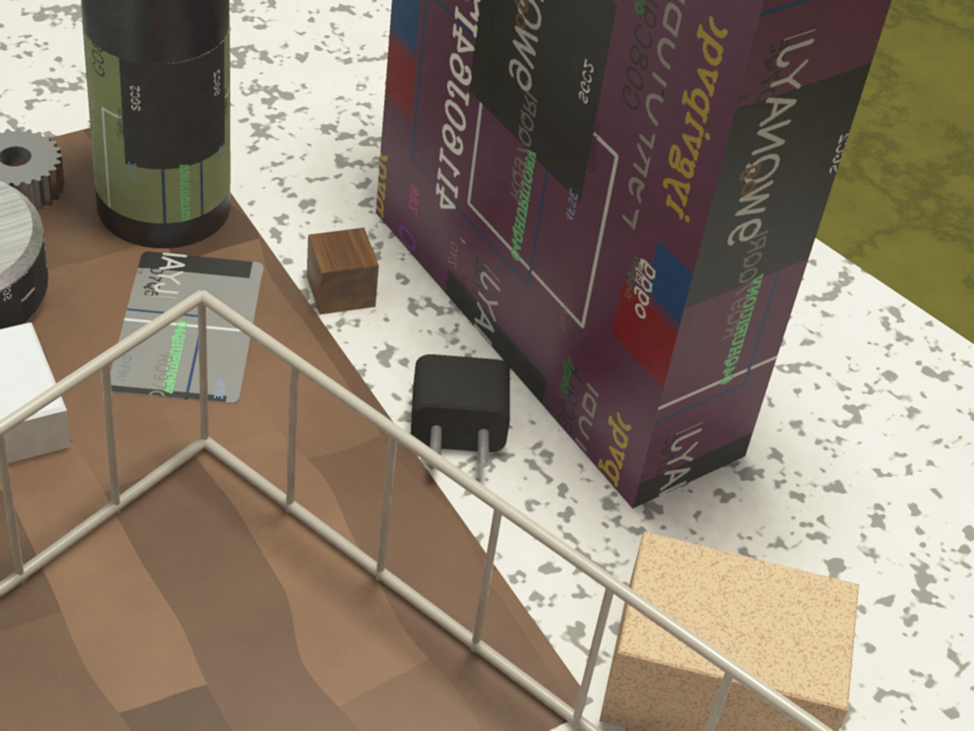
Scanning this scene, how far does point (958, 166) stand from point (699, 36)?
1574mm

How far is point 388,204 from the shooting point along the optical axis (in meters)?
0.774

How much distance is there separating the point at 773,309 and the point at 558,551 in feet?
0.471

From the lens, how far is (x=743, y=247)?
596mm

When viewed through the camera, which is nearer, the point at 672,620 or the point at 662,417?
the point at 672,620

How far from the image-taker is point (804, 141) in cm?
57.3

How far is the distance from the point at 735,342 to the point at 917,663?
0.140 meters

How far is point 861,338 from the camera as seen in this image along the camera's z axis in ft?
2.509

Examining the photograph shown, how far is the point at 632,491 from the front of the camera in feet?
2.213

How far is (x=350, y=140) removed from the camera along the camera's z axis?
825 mm

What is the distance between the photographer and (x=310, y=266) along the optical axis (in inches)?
29.23

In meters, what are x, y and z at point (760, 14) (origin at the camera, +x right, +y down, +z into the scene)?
(0.082, -0.106, 0.513)

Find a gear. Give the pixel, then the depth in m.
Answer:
(32, 166), 0.761 m

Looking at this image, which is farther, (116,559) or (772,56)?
(116,559)

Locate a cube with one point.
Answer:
(342, 270)

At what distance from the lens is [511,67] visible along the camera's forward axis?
25.35 inches

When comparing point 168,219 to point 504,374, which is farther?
point 168,219

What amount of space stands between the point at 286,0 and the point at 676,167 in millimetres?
390

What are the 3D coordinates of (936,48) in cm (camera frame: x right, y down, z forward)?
(58.1, -41.0, 220.1)
